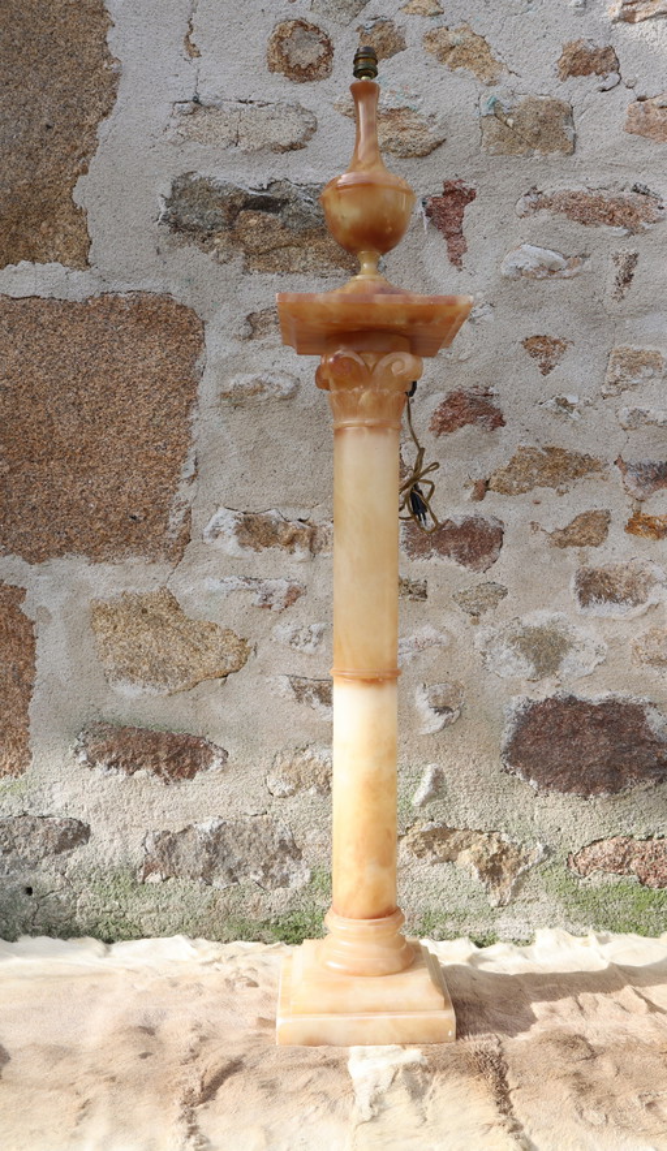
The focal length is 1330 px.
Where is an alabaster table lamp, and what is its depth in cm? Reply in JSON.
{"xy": [362, 611], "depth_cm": 164.1}
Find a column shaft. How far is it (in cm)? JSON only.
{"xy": [365, 668], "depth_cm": 164.0}
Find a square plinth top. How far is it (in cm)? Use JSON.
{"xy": [369, 318], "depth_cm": 159.3}
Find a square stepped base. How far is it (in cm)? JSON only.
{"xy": [362, 1004], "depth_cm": 158.7}
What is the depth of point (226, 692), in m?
1.922
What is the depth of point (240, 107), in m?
1.969
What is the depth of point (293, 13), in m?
1.977
